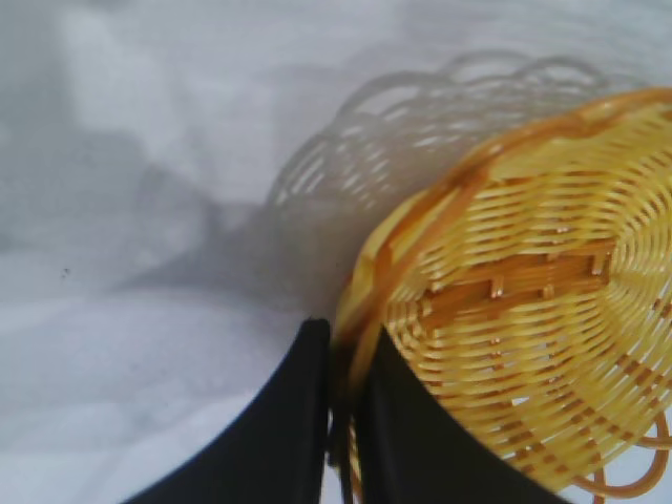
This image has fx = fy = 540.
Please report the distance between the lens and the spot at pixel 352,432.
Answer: About 10.6 cm
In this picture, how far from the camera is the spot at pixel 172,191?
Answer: About 13.1 cm
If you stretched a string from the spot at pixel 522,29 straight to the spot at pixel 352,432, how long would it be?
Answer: About 11.7 cm
